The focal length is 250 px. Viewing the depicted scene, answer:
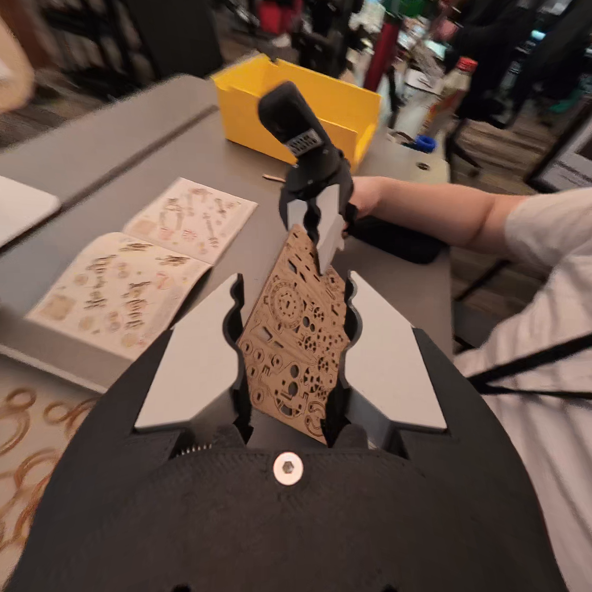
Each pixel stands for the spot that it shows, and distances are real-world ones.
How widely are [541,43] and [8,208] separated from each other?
8.064ft

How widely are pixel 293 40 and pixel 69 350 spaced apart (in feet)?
3.82

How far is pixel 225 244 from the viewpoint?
0.37m

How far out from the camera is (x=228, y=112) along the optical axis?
479 millimetres

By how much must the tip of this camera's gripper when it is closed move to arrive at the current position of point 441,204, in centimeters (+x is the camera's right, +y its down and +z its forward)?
(22.9, -12.9, 23.7)

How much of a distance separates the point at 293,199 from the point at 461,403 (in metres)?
0.28

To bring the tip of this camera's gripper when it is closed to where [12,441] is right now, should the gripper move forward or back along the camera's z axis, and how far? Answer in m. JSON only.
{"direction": "forward", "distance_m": 0.058}

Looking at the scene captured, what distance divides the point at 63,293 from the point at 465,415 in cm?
37.7

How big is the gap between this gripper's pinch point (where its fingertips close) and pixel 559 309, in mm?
315

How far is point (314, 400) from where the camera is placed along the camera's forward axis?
0.21m

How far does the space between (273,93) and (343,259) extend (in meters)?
0.23

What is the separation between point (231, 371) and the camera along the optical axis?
76 mm

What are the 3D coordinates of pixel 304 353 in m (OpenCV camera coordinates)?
(0.007, 0.049, 0.211)

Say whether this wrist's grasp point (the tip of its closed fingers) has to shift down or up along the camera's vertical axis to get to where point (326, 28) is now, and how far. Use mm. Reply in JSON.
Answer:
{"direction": "up", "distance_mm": 906}

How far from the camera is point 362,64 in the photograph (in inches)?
40.57

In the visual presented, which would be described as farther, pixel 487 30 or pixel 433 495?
pixel 487 30

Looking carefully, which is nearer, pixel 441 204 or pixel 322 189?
pixel 322 189

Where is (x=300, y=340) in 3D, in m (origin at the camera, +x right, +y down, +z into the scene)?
(0.004, 0.038, 0.211)

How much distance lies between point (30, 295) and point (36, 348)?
71mm

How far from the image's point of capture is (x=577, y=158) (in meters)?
0.54

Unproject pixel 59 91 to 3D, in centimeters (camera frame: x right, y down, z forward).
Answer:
(-176.0, -152.3, 185.2)

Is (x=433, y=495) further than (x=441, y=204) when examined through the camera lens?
No

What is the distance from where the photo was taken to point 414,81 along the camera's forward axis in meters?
1.05

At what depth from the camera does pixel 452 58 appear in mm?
1372

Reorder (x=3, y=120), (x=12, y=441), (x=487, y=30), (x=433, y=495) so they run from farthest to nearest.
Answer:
1. (x=3, y=120)
2. (x=487, y=30)
3. (x=12, y=441)
4. (x=433, y=495)

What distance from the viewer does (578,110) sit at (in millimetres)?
2744

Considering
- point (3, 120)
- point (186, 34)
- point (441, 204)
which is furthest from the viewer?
point (3, 120)
